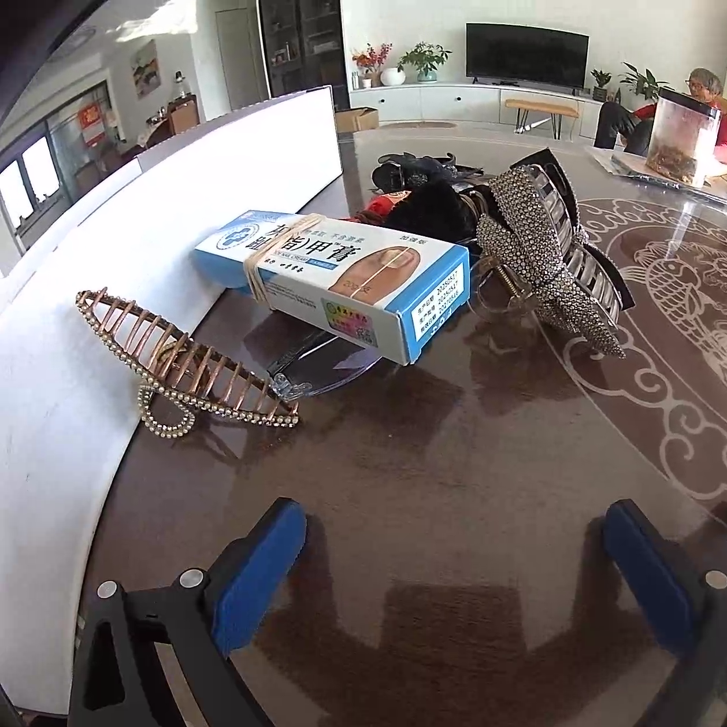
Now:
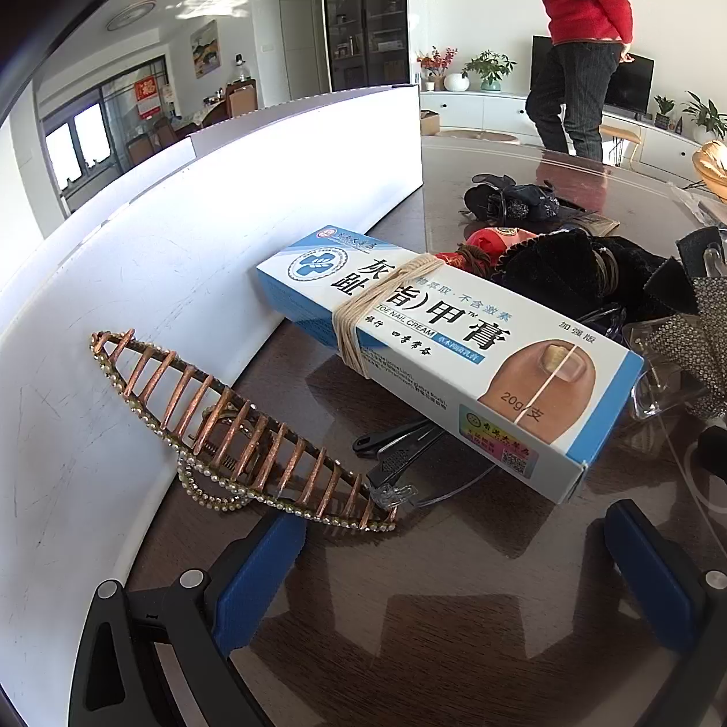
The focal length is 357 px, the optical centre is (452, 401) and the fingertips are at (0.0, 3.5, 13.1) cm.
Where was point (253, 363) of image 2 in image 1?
[200, 327]
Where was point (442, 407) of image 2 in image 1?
[314, 307]
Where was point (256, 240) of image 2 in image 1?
[196, 231]
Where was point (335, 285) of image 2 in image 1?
[248, 246]
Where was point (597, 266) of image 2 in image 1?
[463, 204]
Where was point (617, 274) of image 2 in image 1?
[485, 209]
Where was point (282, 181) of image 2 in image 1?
[213, 182]
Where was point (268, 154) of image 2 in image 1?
[201, 161]
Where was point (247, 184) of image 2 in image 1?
[185, 186]
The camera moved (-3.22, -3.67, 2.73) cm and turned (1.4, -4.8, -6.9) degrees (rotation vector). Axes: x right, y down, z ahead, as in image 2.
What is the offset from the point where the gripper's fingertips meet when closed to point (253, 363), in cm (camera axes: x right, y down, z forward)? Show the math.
Same point in image 1: (200, 327)
Lens distortion: too large to triangulate
Depth by eye ≈ 15.9 cm
Right of the camera ≈ -10.0 cm
Down from the camera ≈ -1.9 cm
Offset = (right, down, depth) - fingertips = (-10.0, -1.9, 15.9) - (0.0, 3.5, 13.1) = (-10.0, -5.4, 2.8) cm
Would closing now pinch that exact spot? no
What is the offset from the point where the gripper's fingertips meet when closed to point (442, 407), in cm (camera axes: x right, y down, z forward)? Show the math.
Same point in image 1: (314, 307)
Lens distortion: too large to triangulate
Depth by eye ≈ 9.3 cm
Right of the camera = (x - centre x) * depth / focal length = (442 - 452) * 9.3 / 357 = -0.3 cm
Down from the camera = (y - centre y) * depth / focal length = (407 - 401) * 9.3 / 357 = 0.2 cm
Offset = (right, down, depth) - fingertips = (-0.3, 0.2, 9.3) - (0.0, 3.5, 13.1) = (-0.3, -3.3, -3.8) cm
Would closing now pinch that exact spot? no
